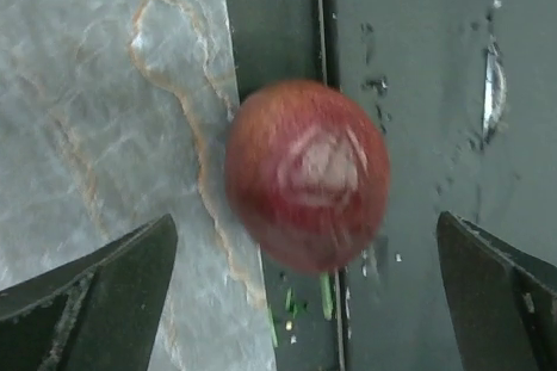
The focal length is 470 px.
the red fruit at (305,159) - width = 5.3cm
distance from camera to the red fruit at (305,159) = 13.5cm
